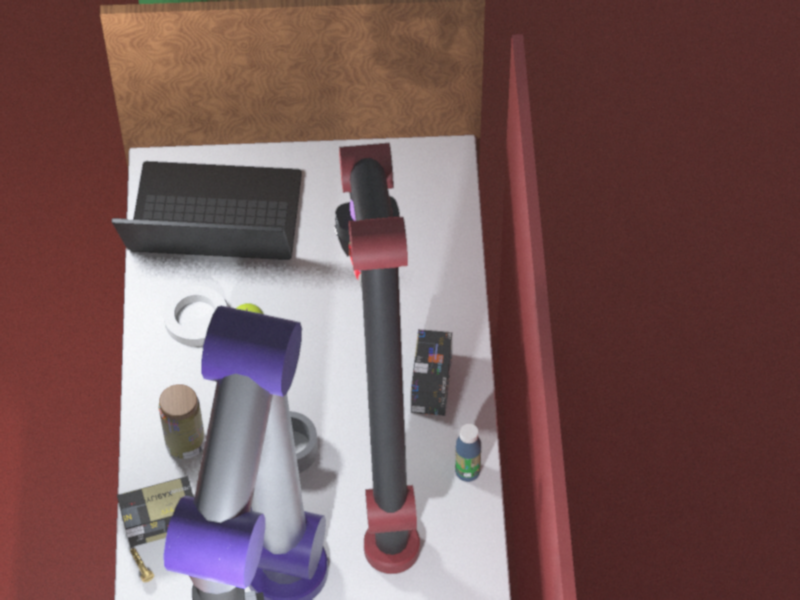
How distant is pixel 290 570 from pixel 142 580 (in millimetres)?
274

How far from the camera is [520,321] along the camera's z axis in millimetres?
4133

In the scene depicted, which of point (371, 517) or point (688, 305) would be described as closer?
point (371, 517)

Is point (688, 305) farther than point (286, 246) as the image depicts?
Yes

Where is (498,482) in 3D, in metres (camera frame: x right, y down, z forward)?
(0.168, 0.312, 3.848)

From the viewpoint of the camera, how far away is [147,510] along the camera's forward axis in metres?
3.745

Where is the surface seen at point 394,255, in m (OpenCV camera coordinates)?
(-0.008, -0.063, 3.203)

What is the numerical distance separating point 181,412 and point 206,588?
0.660 m

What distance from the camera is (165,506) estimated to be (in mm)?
3749

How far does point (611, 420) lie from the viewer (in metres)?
4.735

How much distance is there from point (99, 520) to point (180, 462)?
31.23 inches

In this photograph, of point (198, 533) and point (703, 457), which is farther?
point (703, 457)

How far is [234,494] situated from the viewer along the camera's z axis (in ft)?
10.131

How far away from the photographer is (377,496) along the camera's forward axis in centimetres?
360.7

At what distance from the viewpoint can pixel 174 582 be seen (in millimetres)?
3746

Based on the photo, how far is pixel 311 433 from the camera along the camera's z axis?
385.0 centimetres

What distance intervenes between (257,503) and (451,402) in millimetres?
577
